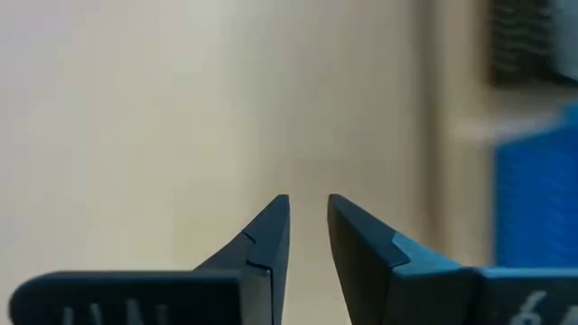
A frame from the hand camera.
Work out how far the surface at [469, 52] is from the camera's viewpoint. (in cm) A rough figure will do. 20 cm
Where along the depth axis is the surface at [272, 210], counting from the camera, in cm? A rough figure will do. 9 cm
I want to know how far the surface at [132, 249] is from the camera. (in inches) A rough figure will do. 8 in
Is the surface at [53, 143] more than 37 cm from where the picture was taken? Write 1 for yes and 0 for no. 0
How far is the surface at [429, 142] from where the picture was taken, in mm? 240 mm
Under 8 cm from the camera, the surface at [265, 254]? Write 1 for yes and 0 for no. 1
